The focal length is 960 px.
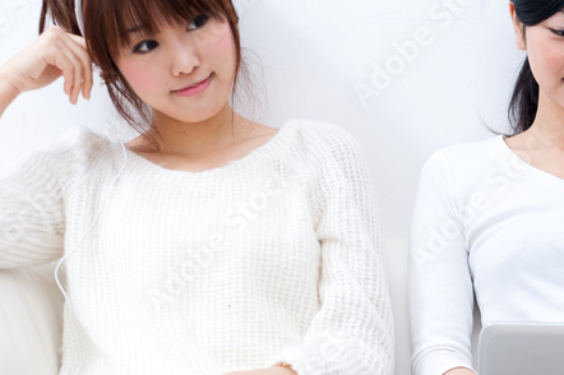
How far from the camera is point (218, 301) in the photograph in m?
1.31

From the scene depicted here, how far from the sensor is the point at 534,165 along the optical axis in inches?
56.2

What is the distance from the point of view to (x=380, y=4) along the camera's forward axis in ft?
5.26

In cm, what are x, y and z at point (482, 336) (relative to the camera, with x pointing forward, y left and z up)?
(96, -21, -15)

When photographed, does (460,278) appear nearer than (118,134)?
Yes

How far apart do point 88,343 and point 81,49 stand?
43 centimetres

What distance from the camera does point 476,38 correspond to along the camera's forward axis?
1.59 metres

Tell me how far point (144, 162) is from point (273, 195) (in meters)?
0.21

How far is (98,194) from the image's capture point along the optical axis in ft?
4.66

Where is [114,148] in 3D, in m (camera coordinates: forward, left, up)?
(1.48, 0.26, 0.06)

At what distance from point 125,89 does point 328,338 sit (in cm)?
50

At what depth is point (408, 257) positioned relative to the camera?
1469mm

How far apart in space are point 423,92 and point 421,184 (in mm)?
204

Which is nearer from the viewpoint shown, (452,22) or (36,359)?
(36,359)

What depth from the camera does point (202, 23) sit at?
4.47 feet

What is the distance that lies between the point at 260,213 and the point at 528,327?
52 centimetres

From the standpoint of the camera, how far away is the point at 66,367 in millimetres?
1334

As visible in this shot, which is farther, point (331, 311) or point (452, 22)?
point (452, 22)

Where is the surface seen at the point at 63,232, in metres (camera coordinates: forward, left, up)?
(1.44, 0.32, -0.07)

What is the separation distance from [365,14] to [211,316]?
0.61m

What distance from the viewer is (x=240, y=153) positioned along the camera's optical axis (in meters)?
1.44
